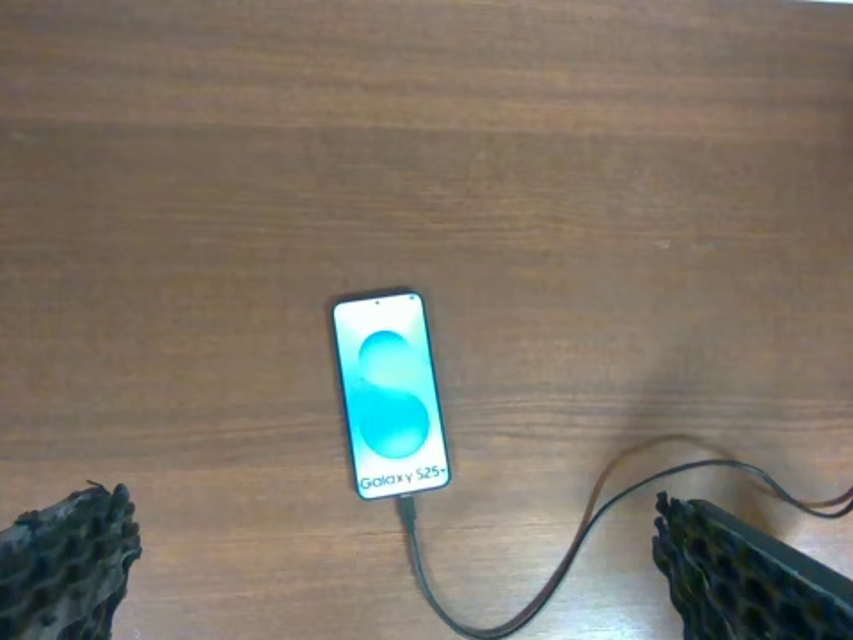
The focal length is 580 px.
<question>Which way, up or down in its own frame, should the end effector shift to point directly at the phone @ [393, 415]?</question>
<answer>Down</answer>
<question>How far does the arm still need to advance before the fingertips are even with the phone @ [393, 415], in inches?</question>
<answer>12.2 in</answer>
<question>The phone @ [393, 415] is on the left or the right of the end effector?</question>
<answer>Left</answer>
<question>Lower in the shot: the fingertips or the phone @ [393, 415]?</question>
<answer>The fingertips</answer>
